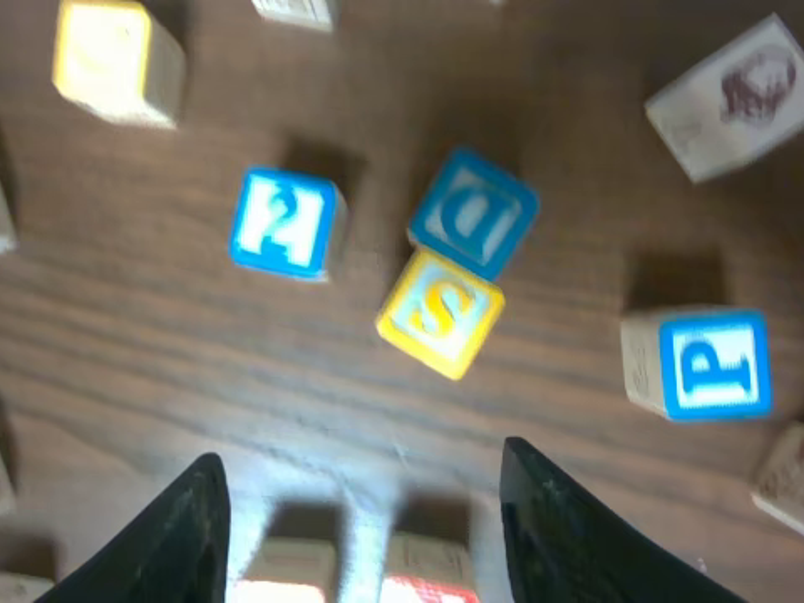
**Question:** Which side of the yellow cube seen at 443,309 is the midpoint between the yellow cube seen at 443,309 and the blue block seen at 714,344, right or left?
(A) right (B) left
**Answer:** (A)

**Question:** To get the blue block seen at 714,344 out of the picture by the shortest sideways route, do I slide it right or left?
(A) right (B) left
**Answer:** (A)

